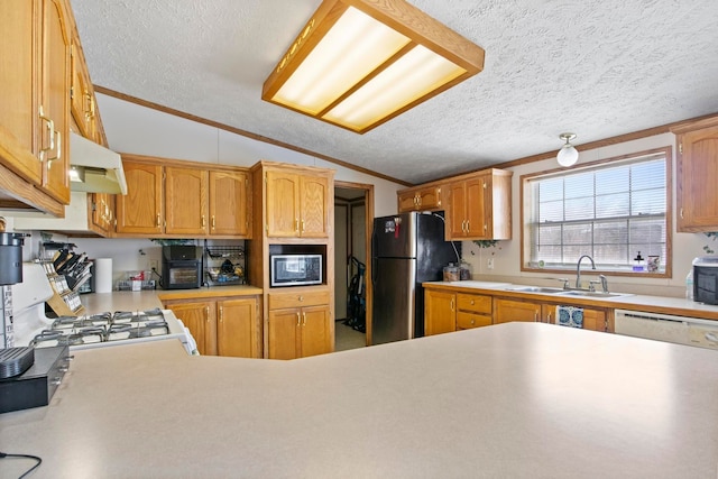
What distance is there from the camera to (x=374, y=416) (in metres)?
0.70

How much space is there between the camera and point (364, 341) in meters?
4.71

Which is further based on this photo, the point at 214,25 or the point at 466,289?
the point at 466,289

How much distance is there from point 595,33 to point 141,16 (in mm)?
2577

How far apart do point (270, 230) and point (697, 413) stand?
3.11m

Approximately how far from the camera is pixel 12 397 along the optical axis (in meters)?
0.76

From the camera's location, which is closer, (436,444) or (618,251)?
(436,444)

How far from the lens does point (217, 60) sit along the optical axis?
2504mm

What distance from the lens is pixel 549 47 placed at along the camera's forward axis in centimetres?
194

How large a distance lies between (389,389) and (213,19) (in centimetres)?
229

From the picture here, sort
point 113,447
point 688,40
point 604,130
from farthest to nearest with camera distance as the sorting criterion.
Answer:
point 604,130, point 688,40, point 113,447

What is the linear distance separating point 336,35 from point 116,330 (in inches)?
70.8

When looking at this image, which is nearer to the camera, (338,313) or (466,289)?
(466,289)

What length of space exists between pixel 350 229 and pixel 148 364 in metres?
5.12

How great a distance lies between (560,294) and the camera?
2.75 m

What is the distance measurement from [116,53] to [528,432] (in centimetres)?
330

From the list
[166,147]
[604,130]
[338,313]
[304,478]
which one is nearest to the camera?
[304,478]

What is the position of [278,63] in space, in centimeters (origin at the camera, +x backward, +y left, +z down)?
(-245, 57, -124)

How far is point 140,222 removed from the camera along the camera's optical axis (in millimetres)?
3162

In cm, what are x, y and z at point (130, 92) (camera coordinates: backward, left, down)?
(-321, 211, -136)

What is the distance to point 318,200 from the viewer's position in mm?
3621

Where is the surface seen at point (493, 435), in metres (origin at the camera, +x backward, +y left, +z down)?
(-0.63, -0.24, 0.35)

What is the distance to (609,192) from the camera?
119 inches
